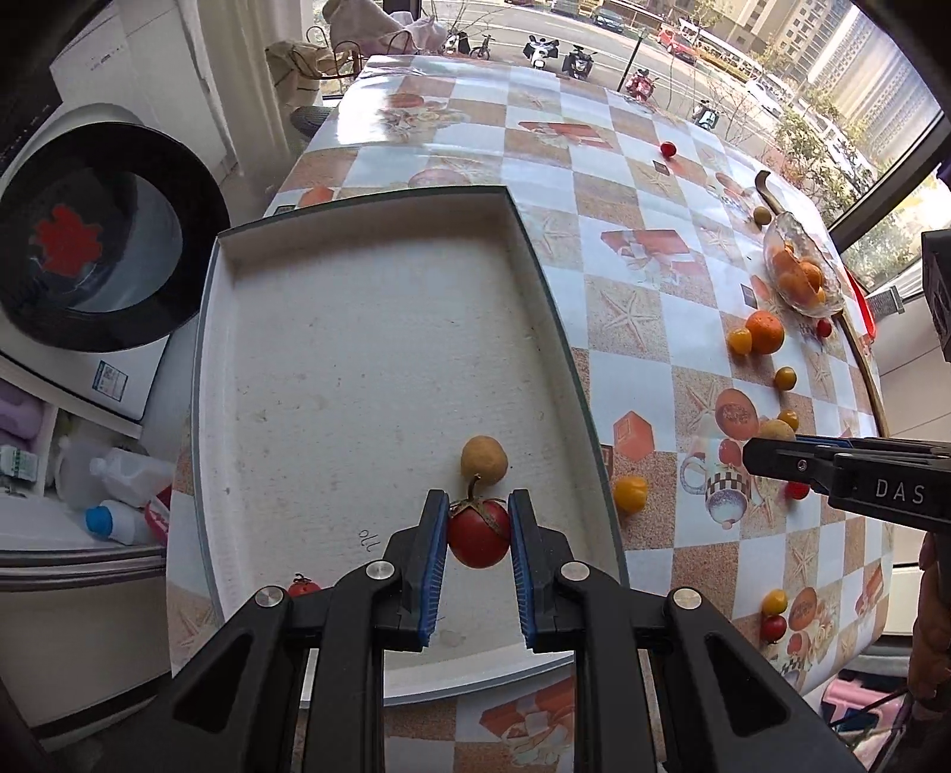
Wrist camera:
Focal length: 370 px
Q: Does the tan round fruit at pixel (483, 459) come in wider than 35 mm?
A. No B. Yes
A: A
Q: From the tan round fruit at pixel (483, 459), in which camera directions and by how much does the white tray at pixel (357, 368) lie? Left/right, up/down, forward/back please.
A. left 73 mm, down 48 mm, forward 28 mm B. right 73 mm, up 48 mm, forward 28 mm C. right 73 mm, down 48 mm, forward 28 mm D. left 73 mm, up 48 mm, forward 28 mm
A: D
